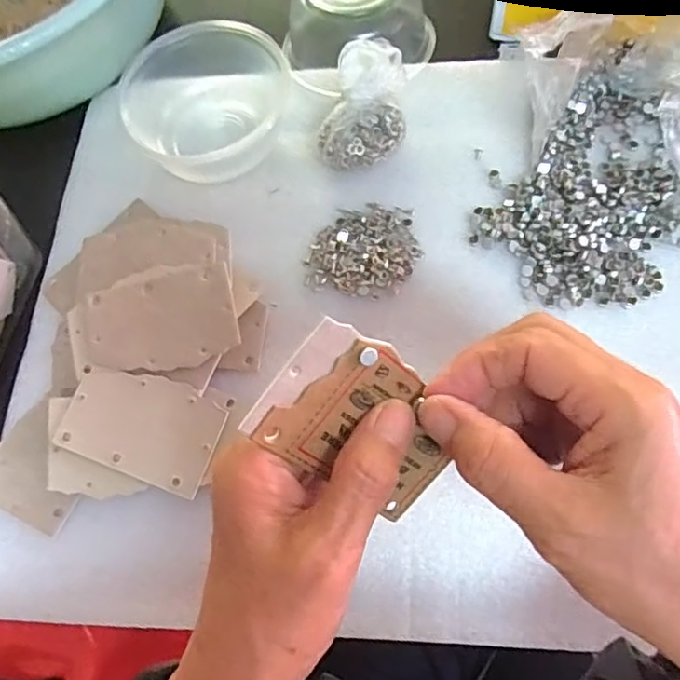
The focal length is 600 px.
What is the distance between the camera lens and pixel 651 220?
0.357m

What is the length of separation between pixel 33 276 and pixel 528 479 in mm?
351

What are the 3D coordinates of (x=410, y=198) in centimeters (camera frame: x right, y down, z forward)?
(4.6, -9.2, 38.7)

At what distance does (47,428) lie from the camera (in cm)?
33.2

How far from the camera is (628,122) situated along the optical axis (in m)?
0.392

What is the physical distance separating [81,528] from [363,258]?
22.5 cm

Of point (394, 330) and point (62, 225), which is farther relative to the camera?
point (62, 225)

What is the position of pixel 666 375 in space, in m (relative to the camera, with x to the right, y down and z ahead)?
(0.178, 0.020, 0.324)

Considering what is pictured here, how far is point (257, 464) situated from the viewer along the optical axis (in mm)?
213

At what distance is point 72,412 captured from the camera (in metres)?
0.332

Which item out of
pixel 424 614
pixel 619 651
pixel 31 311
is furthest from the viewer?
pixel 31 311

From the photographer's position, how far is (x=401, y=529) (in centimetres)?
30.9

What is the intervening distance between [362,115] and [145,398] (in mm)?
218

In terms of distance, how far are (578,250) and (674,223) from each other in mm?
63

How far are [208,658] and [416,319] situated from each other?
212 millimetres

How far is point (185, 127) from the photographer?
0.429 meters

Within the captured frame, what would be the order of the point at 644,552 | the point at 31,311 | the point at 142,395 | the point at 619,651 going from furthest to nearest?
the point at 31,311, the point at 142,395, the point at 619,651, the point at 644,552

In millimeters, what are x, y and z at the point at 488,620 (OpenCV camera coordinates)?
(72, 137, 290)

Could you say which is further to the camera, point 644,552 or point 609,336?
point 609,336

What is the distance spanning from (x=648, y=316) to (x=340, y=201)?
0.656ft

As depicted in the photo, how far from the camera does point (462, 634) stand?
29.0cm

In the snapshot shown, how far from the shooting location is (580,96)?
0.391 m

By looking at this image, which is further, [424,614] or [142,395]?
[142,395]
